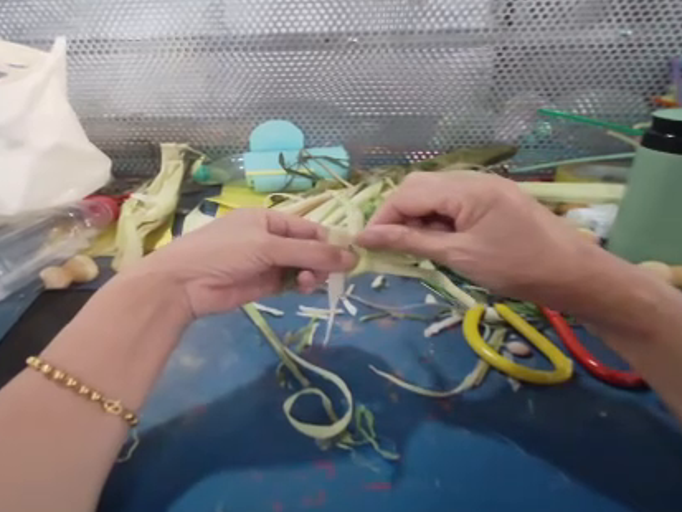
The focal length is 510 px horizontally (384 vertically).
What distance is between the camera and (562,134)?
38.56 inches

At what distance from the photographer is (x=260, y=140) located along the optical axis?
27.77 inches

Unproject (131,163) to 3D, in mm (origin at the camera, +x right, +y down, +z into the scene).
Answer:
(-322, -185, 735)

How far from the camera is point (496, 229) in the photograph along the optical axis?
274 mm

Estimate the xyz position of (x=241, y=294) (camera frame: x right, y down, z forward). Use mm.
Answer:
(-61, 30, 314)

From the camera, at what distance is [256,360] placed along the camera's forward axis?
1.227ft

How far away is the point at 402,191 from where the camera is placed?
31.1 cm

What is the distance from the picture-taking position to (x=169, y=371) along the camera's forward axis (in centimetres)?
35.7

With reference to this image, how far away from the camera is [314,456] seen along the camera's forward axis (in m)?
0.308

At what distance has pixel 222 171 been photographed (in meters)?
0.730

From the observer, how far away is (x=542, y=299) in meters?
0.276
